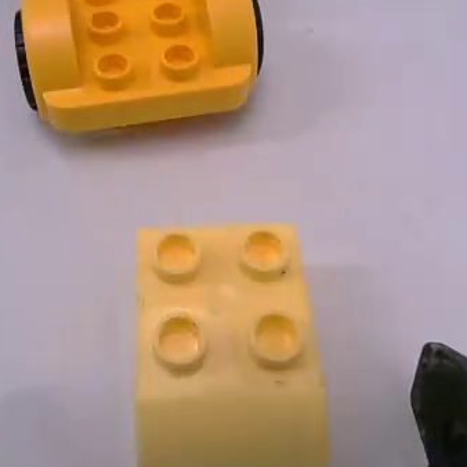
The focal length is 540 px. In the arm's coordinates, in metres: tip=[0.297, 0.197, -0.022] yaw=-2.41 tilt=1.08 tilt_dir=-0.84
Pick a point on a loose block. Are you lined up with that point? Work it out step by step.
Loose block: at (230, 397)
Where the gripper would land if lowered straight down: (164, 379)
Error right in the image ≈ 0.011 m
Error up in the image ≈ -0.004 m
Image right, in the arm's axes = (cos(yaw), sin(yaw)) = (cos(-2.41), sin(-2.41)) = (-0.744, -0.668)
Image up, in the arm's axes = (-sin(yaw), cos(yaw)) = (0.668, -0.744)
Move = error right × image right + error up × image up = 0.011 × (-0.744, -0.668) + (-0.004) × (0.668, -0.744) = (-0.011, -0.004) m
Goal = tip + move = (0.297, 0.197) + (-0.011, -0.004) = (0.286, 0.193) m
Distance to move = √((-0.011)² + (-0.004)²) = 0.012 m
Lined up (within 0.02 m)? 0.012 < 0.02, so yes
